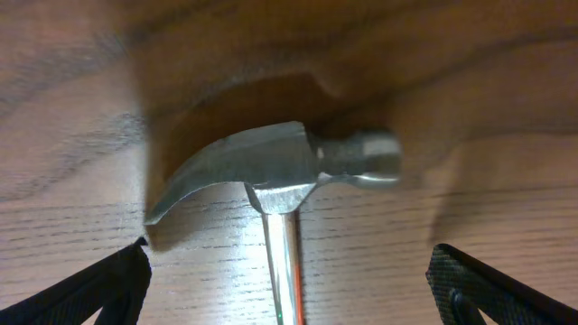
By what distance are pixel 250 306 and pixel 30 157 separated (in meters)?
0.091

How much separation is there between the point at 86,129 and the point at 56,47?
0.86 inches

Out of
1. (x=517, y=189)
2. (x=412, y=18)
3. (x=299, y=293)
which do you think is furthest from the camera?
(x=299, y=293)

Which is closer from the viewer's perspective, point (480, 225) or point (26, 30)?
point (26, 30)

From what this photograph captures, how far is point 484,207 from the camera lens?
9.5 cm

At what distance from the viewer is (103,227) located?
9.9cm

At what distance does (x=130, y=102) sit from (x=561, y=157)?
125 mm

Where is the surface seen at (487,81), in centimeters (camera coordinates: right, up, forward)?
(5.2, 2.1, 7.6)

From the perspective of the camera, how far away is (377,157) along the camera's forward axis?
0.082 metres

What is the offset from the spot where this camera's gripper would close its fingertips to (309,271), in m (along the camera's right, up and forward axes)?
(0.009, -0.006, 0.014)

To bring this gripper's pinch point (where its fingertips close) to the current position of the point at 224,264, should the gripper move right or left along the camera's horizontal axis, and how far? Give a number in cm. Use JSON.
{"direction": "left", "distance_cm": 2.2}

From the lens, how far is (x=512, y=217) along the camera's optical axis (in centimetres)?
9.7

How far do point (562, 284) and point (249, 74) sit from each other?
0.458ft

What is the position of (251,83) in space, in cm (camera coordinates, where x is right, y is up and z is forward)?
(-0.9, 2.0, 7.6)

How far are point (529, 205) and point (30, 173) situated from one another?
15.8cm

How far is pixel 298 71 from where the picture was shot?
2.95 inches

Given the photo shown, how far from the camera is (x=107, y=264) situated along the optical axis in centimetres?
7.7

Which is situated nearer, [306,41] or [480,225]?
[306,41]

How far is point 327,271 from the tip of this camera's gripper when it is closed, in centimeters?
2.1

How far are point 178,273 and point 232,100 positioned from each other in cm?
7.1

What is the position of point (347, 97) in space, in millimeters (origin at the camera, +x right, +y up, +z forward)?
(16, 17, 78)

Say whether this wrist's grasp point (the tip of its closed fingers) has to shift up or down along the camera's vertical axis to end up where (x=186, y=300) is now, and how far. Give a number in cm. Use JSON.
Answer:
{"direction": "down", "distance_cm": 2.0}

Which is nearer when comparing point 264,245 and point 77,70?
point 77,70

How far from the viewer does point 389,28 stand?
70mm

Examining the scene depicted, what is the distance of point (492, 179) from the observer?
90 millimetres

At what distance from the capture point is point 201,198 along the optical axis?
9.3cm

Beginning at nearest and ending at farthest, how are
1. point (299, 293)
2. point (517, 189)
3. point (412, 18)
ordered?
1. point (412, 18)
2. point (517, 189)
3. point (299, 293)
